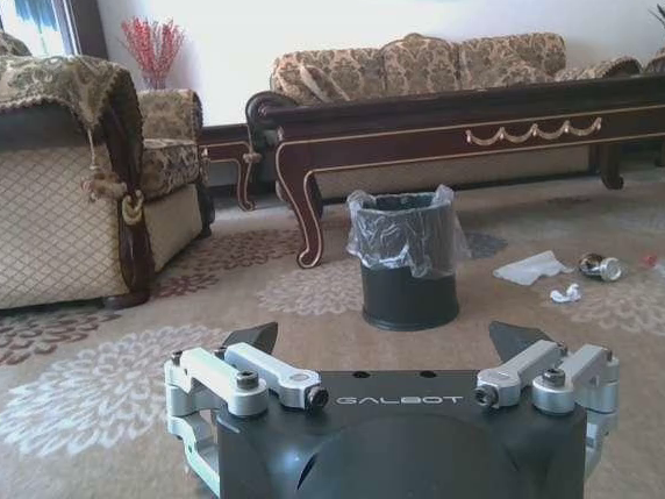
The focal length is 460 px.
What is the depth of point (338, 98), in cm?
268.6
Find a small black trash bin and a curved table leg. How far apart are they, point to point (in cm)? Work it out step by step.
Small black trash bin: at (407, 237), depth ≈ 94.4 cm
Curved table leg: at (613, 182), depth ≈ 230.8 cm
Gap in the image plane ≈ 120.6 cm
Depth gap = 230.8 - 94.4 = 136.4 cm
Total distance = √(gap in the image plane² + depth gap²) = √(120.6² + 136.4²) = 182.1 cm
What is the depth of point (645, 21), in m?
3.511
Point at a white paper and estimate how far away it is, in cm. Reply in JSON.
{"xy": [523, 272], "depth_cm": 123.4}
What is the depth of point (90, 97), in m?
1.072
